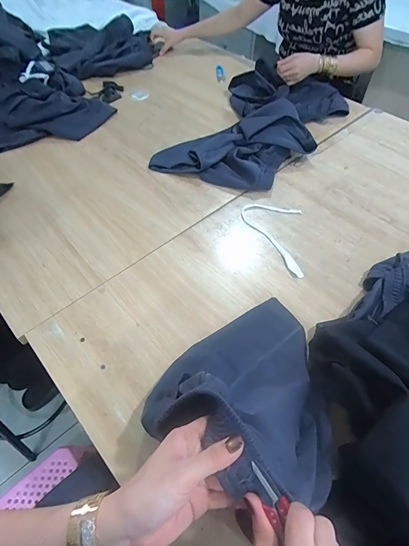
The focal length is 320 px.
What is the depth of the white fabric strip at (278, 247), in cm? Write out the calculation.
Endpoints: (241, 208), (303, 276)
Actual size ≈ 20.5 cm
Apparent size = √((303 - 241)² + (276 - 208)²) = 92 px
Distance = focal length · actual size / apparent size = 320 · 20.5 / 92 = 71.3 cm
